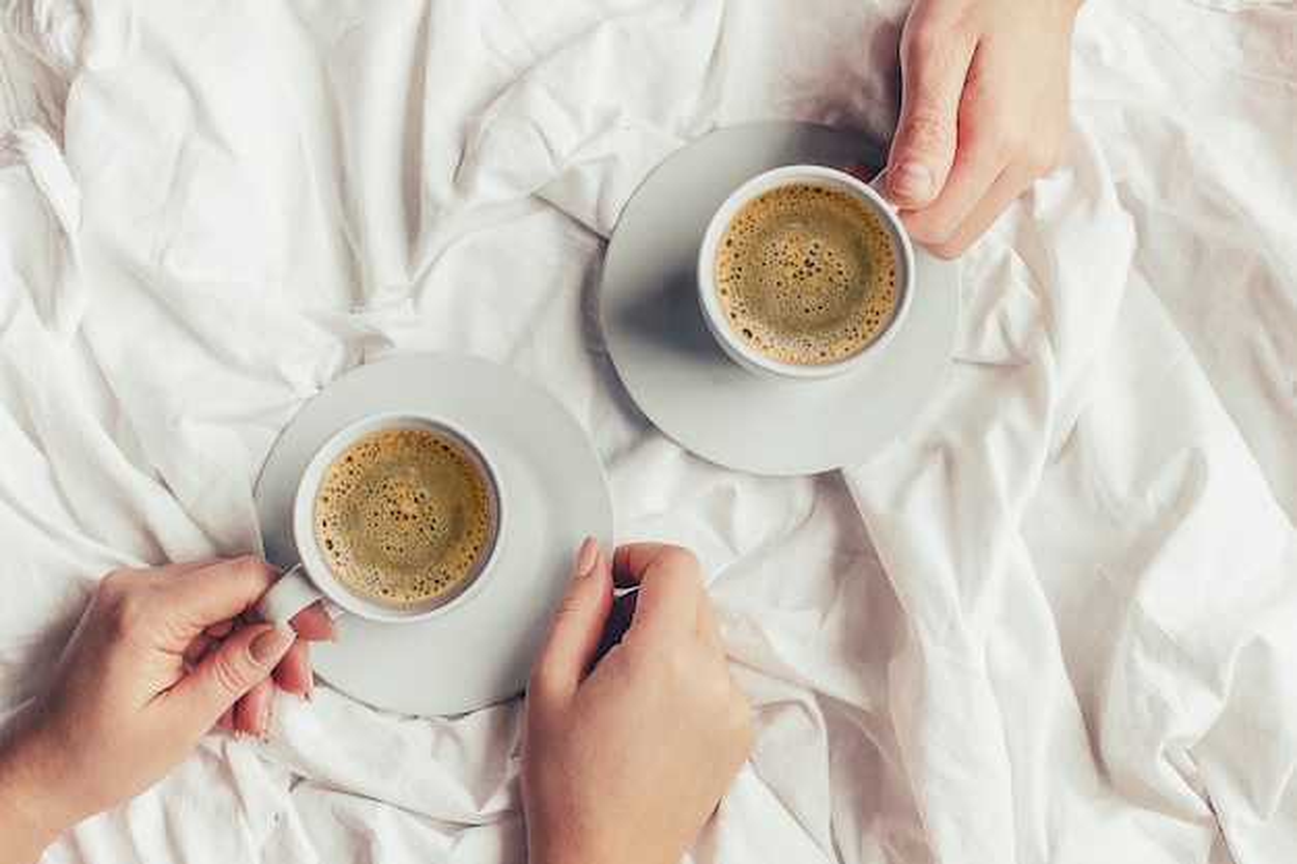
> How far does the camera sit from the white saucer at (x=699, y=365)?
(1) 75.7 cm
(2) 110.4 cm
1
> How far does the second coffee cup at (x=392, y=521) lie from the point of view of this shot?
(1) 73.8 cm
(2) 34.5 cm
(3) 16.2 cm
1
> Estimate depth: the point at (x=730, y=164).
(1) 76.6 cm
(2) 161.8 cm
1
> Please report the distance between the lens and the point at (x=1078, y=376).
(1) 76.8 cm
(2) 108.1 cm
1
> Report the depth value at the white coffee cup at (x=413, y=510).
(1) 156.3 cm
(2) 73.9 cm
2
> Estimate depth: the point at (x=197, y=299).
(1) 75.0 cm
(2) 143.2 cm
1
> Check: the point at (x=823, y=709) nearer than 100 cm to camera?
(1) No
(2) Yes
2
